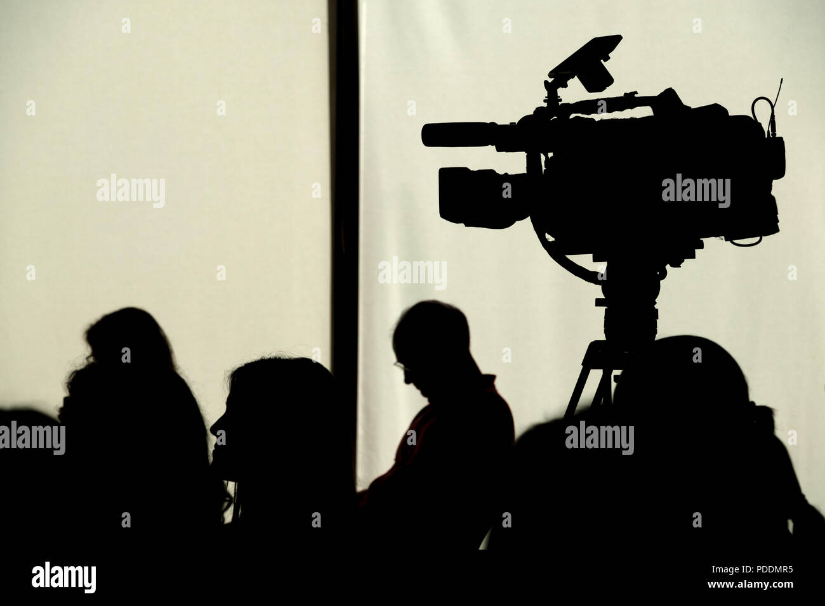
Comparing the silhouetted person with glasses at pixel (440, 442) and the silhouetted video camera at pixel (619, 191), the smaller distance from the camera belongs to the silhouetted video camera.
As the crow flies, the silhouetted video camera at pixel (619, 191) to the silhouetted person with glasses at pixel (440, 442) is 0.67 m.
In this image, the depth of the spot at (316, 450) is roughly 1.57 m.
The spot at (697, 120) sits 1.55 m from the camera.
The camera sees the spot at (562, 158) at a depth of 1.61 m.
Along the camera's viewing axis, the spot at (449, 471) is 1.81 m out.
